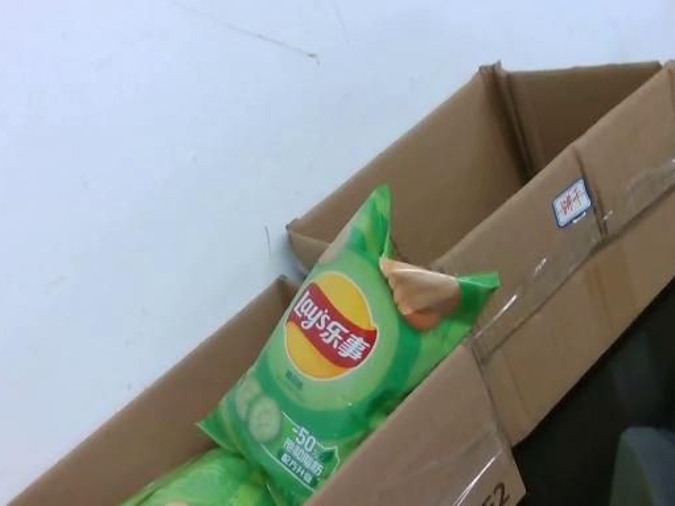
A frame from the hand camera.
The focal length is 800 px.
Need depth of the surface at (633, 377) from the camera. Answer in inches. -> 25.0 in
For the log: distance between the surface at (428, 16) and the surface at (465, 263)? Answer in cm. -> 29.1 cm
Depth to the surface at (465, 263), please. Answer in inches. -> 20.8 in
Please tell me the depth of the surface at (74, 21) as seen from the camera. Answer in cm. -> 54.0 cm
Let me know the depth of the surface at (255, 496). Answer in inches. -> 19.2 in
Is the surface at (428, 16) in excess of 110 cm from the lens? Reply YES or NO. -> NO
